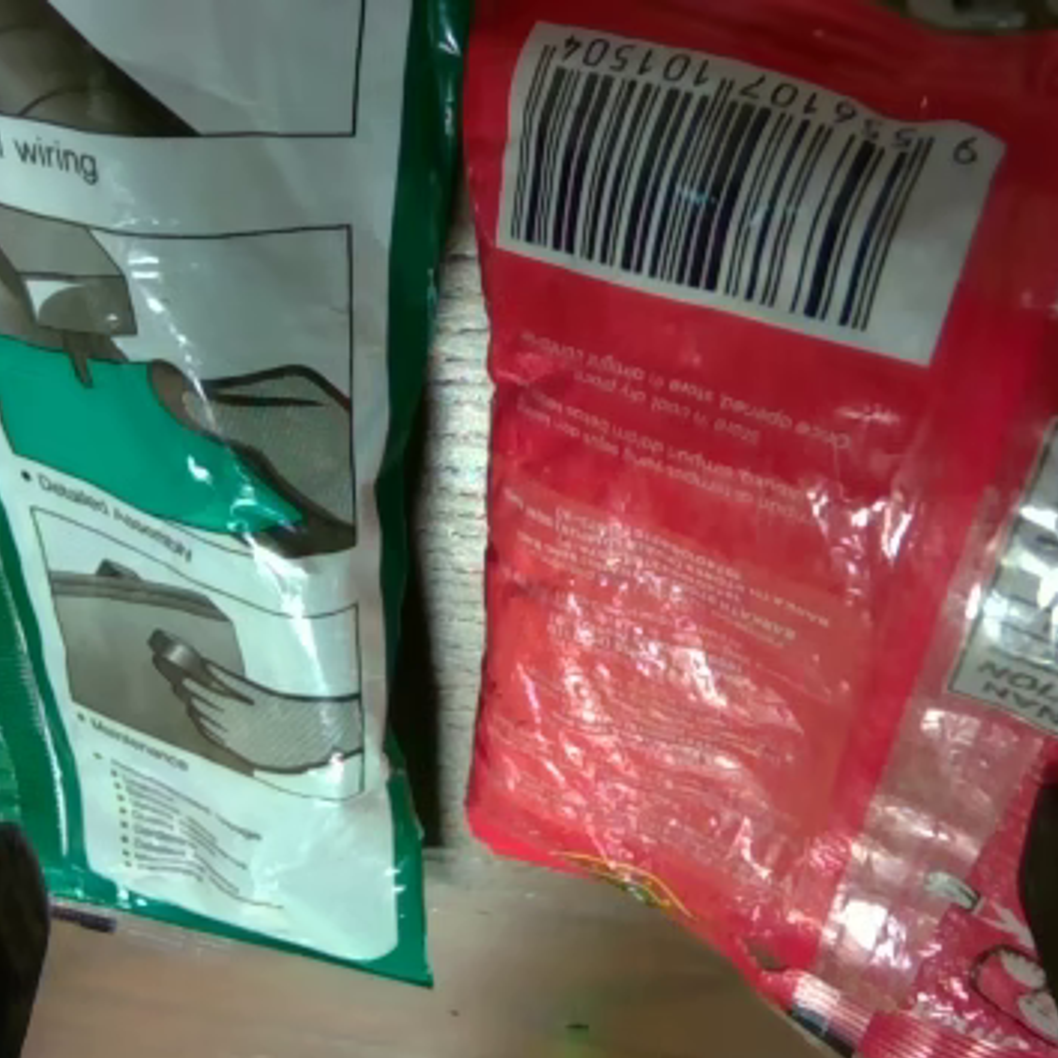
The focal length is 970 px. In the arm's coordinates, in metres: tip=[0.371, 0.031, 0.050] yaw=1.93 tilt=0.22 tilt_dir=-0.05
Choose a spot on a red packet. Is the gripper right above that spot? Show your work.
Red packet: pixel (757, 659)
Going straight down, the gripper lands at: (533, 651)
Error right in the image ≈ 0.026 m
Error up in the image ≈ 0.009 m
Image right, in the arm's axes = (cos(yaw), sin(yaw)) = (cos(1.93), sin(1.93)) = (-0.352, 0.936)
Image up, in the arm's axes = (-sin(yaw), cos(yaw)) = (-0.936, -0.352)
Move = error right · image right + error up · image up = 0.026 · (-0.352, 0.936) + 0.009 · (-0.936, -0.352) = (-0.018, 0.021) m
Goal = tip + move = (0.371, 0.031) + (-0.018, 0.021) = (0.353, 0.052) m
Length of the move = √((-0.018)² + 0.021²) = 0.028 m
Lined up (within 0.02 m)? 0.028 ≥ 0.02, so no
